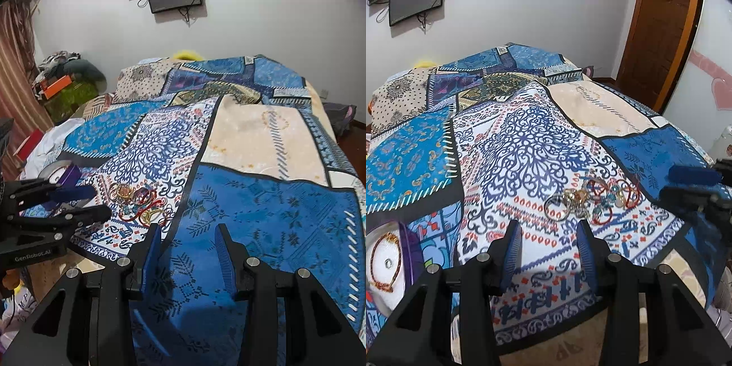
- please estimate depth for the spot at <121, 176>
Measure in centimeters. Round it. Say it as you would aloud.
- Twenty centimetres
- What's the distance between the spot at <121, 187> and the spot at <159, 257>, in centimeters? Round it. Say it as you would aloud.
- Eleven centimetres
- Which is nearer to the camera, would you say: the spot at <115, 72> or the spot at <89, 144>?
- The spot at <89, 144>
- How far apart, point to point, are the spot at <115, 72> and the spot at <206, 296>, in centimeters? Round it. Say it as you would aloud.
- One hundred ninety centimetres
